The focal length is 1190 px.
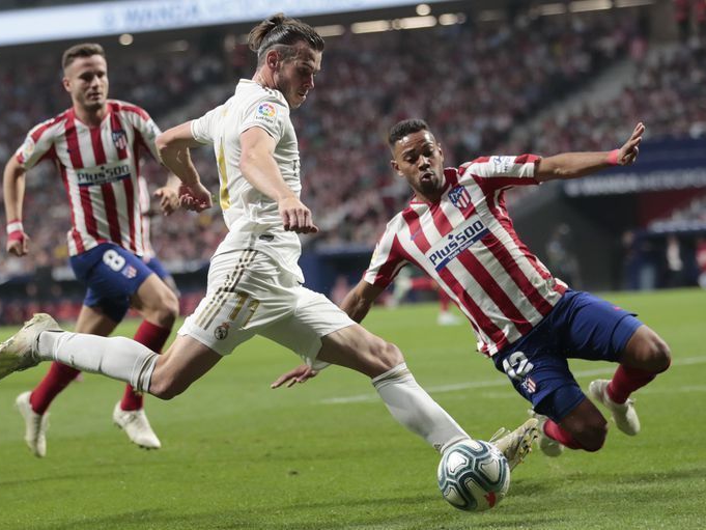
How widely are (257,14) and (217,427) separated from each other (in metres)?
32.1

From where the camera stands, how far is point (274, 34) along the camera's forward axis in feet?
17.9

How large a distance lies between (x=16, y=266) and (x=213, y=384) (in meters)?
26.1

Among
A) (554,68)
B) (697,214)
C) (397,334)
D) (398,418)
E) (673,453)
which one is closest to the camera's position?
(398,418)

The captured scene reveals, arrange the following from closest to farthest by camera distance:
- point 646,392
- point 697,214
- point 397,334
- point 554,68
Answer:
point 646,392 → point 397,334 → point 697,214 → point 554,68

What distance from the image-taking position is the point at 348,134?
40719mm

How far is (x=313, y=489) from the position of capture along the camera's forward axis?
21.2ft

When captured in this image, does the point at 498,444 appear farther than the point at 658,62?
No

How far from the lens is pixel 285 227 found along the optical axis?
14.9 ft

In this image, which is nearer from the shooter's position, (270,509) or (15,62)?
(270,509)

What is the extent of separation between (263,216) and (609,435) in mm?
3496

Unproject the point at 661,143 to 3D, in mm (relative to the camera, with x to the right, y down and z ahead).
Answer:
(8408, -3301, 32498)

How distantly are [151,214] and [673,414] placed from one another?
4260 millimetres

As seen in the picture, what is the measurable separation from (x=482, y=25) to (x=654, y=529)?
40.4 metres

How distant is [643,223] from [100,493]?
30703mm

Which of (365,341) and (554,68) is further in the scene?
(554,68)

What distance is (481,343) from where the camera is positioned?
6346 millimetres

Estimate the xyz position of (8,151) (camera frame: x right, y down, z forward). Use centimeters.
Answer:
(-1323, -435, 4583)

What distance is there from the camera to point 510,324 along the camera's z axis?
618cm

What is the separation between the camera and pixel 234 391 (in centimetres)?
1231

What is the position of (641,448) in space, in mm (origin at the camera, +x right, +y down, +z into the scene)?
(1749, 1114, 7248)

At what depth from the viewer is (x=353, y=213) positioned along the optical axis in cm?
3628

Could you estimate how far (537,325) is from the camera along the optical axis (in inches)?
243
